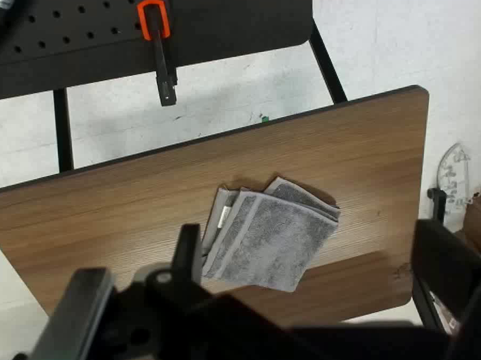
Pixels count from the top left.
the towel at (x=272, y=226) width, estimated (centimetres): 18.9
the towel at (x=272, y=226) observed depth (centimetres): 60.2
